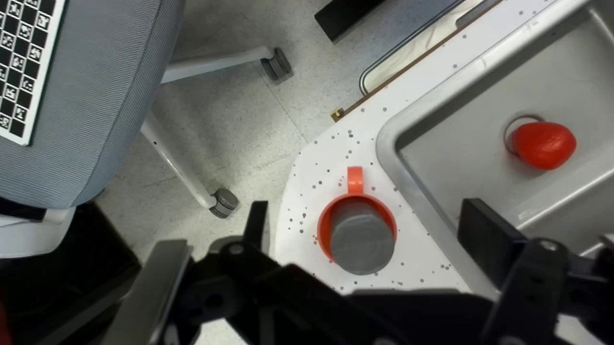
(1) Guess how far the spot at column 240, row 218 is from the lens. [centimeters] Reply in plain English.
Solution: Somewhere near 90.8cm.
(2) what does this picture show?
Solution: A wrist camera view looking down at a speckled counter with a mug, a metal sink with a red object inside, and a grey office chair off to the left.
(3) In this photo, does the spot at column 375, row 22 lie less than 140cm from the point the shot was taken from?
Solution: yep
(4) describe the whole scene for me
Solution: A speckled white counter holds an orange-red mug with something grey in its opening, next to a metal sink basin with a shiny red object in it. On the left is a grey office chair on casters, with a black and white patterned board partly visible on its seat. Black gripper parts show along the bottom edge.
(5) For the spot at column 281, row 187 and the spot at column 542, row 74, which is farther from the camera? Reply in plain English.
Solution: The spot at column 281, row 187, by depth.
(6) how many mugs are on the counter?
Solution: There is one mug on the counter.
(7) Compare the depth of the spot at column 348, row 255 and the chair located at column 96, row 86; which is closer to the camera? Reply in plain English.
Solution: The closer one is the spot at column 348, row 255.
